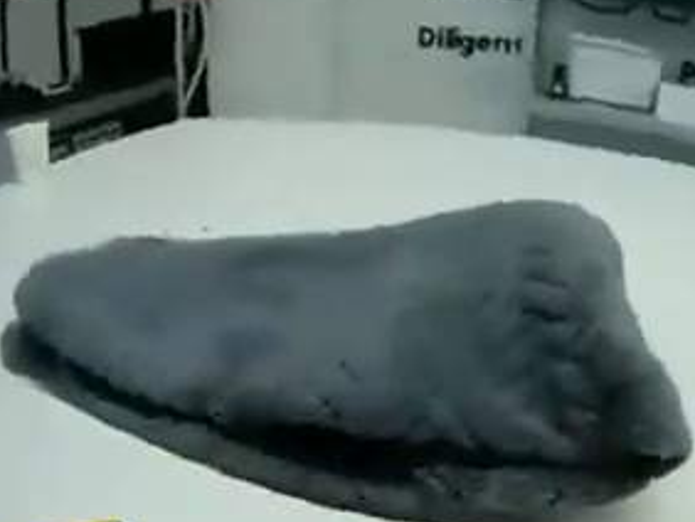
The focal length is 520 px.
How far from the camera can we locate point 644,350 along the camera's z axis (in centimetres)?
17.9

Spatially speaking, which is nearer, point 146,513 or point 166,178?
point 146,513

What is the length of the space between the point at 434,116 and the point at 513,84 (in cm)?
43.2

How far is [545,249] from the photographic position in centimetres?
24.4

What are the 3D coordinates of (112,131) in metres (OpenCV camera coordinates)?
(-1.146, -0.634, 2.297)

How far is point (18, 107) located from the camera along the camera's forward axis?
2.031m

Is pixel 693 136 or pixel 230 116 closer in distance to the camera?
pixel 693 136

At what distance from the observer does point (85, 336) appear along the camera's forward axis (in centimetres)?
24.8

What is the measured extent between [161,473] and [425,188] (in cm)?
43.8

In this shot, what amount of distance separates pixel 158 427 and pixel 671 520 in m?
0.226

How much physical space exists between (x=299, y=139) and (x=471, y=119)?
1854mm

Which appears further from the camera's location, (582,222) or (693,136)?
(693,136)

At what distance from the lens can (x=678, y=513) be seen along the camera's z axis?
0.538ft

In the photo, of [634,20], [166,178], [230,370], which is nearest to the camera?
[230,370]

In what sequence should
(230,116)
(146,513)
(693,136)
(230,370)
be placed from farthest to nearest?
1. (230,116)
2. (693,136)
3. (230,370)
4. (146,513)

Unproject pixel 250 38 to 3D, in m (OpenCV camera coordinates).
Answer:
(-0.529, -1.163, 2.526)

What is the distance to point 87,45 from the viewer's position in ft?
10.879

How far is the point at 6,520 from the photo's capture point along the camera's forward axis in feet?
0.556

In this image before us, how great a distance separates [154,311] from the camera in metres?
0.265

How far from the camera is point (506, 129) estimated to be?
2449mm

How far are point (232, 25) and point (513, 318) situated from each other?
2.708 m

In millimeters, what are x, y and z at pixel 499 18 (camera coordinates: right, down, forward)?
(693, -1186, 2251)

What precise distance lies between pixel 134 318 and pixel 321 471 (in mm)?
133
